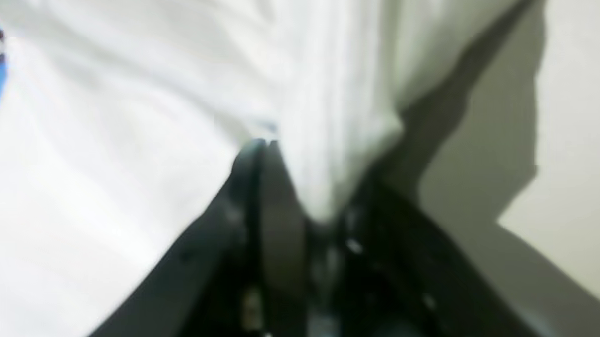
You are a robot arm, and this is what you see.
(1) Give me the difference in range between the point at (23, 250) and the point at (379, 111), the first being farther. Use cm. No need to be exact. Reply in plain English.
Solution: The point at (23, 250) is 12 centimeters farther back.
(2) What's the z-distance of the point at (257, 156) from the camera (cm)? No need to be exact. Reply in plain English.
Solution: Roughly 11 centimeters.
(3) So how far away from us is the point at (227, 65) in this picture (cm)? No need to be exact. Reply in plain English.
Solution: It's about 13 centimeters away.
(4) How far into the scene is the point at (447, 48), counting from the camera (cm)? No need to be exact. Reply in plain English.
Solution: Close to 10 centimeters.
(5) Can you tell how far the point at (60, 318) is from the camera (cm)? No need to be exact. Reply in plain English.
Solution: Roughly 19 centimeters.
(6) I want to know how far the point at (257, 156) is from the point at (60, 318). Use cm. No need to be exact. Reply in plain English.
Solution: Looks like 13 centimeters.
